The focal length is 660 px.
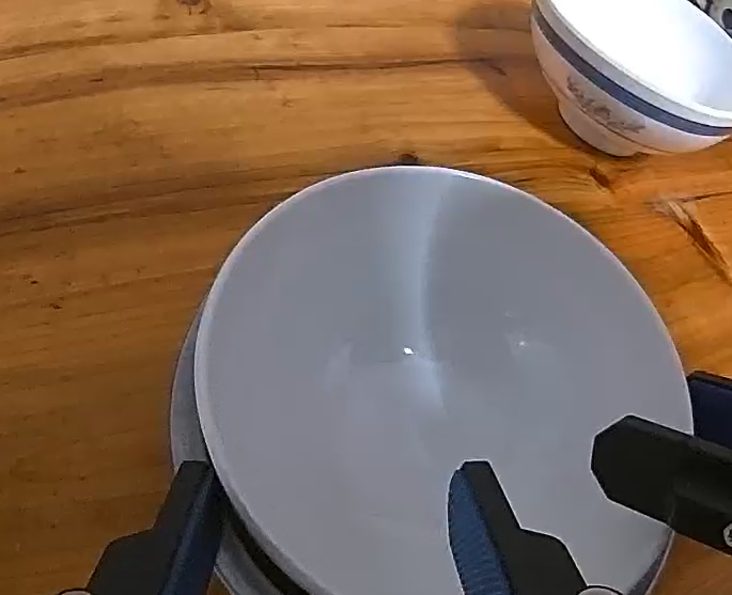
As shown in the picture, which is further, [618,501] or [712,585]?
[712,585]

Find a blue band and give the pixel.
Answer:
(642,104)

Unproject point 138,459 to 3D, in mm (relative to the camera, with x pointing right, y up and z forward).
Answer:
(-61, -44, 167)

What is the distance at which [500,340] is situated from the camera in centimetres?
17.3

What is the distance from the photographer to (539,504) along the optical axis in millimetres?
152

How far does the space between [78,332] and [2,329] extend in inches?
0.97

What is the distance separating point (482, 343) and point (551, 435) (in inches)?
1.21

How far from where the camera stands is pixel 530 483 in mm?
158

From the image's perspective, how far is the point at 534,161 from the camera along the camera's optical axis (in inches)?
10.63

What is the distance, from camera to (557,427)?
0.534ft

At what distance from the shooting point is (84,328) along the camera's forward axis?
183mm

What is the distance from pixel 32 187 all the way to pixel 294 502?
0.513 feet

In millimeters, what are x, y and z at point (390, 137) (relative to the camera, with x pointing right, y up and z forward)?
(10, 64, 258)

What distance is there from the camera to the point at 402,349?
0.17 metres

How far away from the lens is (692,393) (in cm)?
14.8

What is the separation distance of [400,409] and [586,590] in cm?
8.7

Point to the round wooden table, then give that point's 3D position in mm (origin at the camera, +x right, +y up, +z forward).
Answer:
[14,78], at (-144, 92, 234)

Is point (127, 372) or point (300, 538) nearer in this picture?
point (300, 538)

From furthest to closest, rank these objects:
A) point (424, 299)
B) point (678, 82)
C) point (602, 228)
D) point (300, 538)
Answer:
point (678, 82) → point (602, 228) → point (424, 299) → point (300, 538)
